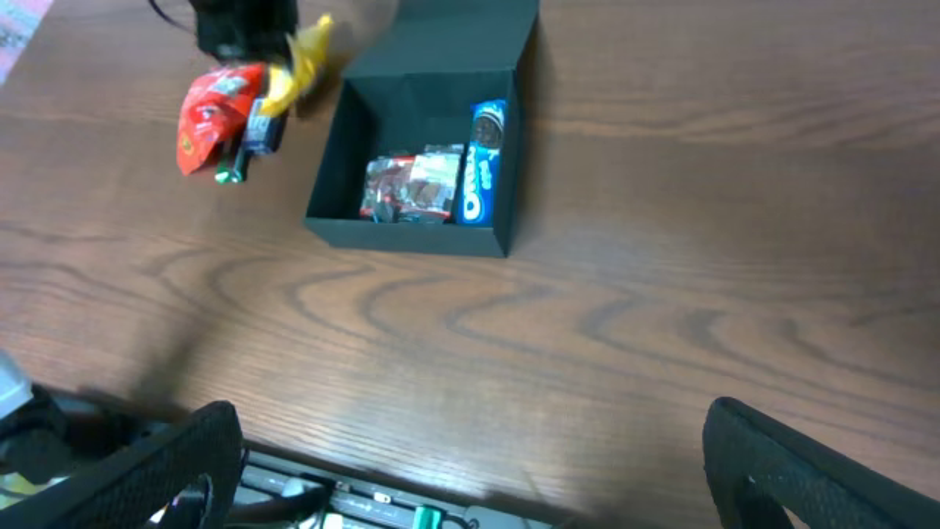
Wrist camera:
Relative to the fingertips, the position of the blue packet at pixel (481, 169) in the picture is higher.
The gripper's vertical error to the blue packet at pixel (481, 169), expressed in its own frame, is 4.6 centimetres down.
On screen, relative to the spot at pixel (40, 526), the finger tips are higher.
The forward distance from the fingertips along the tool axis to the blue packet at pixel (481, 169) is 41.5 centimetres.
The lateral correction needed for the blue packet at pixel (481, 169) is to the right.
